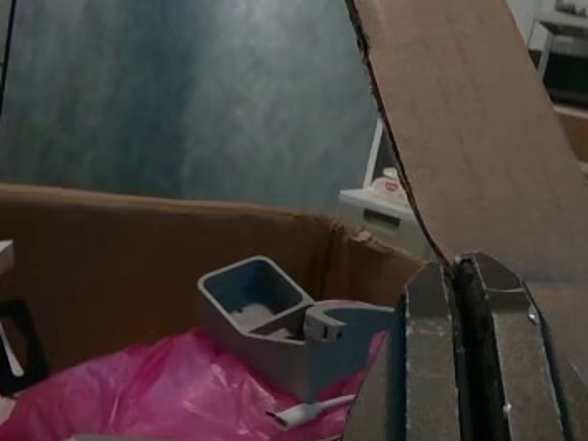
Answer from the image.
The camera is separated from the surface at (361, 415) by 73 mm.
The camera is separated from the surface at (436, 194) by 128 mm.
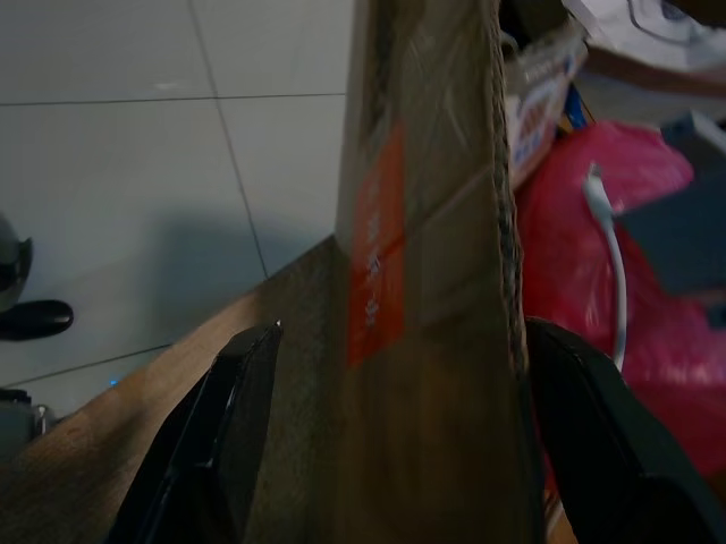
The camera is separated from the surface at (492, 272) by 88 mm.
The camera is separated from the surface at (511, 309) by 85 mm.
